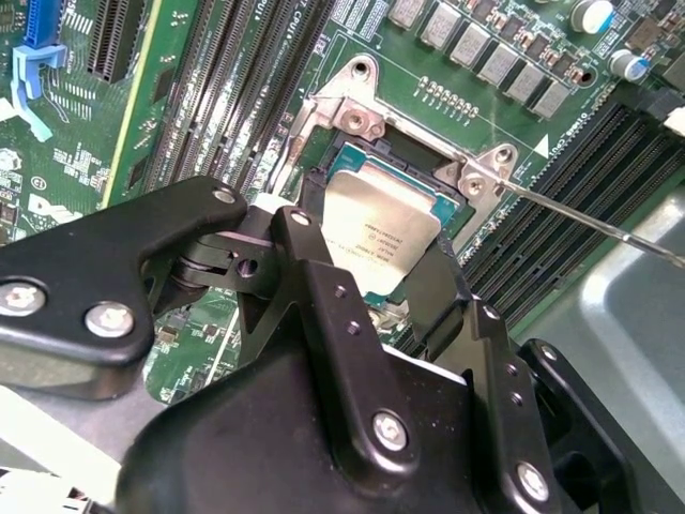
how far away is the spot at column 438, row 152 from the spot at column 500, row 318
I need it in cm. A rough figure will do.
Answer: 6
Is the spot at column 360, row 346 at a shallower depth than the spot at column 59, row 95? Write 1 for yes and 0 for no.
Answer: 1
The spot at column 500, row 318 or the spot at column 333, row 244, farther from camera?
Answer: spot at column 333, row 244
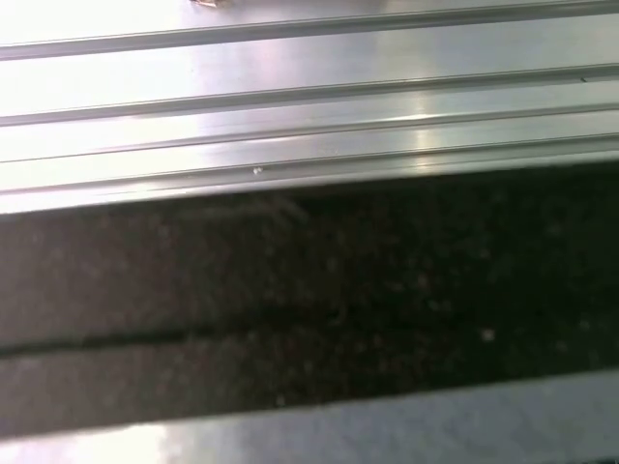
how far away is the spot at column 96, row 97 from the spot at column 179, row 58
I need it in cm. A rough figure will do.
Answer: 5
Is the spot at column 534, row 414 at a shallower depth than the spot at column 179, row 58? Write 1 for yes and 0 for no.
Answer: 1
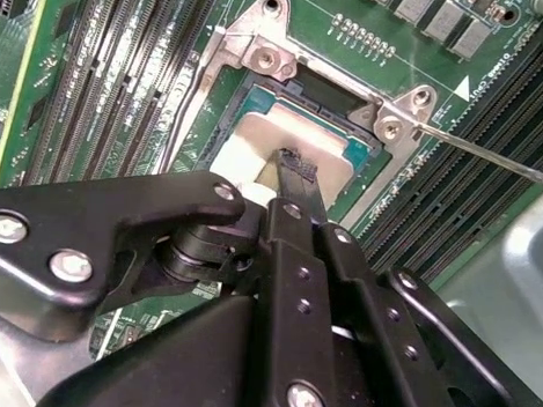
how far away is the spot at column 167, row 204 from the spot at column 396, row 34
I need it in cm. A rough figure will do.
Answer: 9
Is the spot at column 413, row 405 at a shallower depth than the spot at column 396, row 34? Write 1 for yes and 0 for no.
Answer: 1
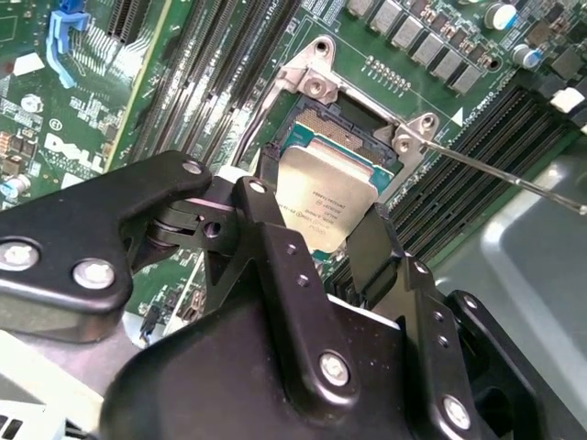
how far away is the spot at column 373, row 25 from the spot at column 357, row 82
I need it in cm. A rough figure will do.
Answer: 2
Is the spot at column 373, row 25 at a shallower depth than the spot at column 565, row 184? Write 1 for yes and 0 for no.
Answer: 1
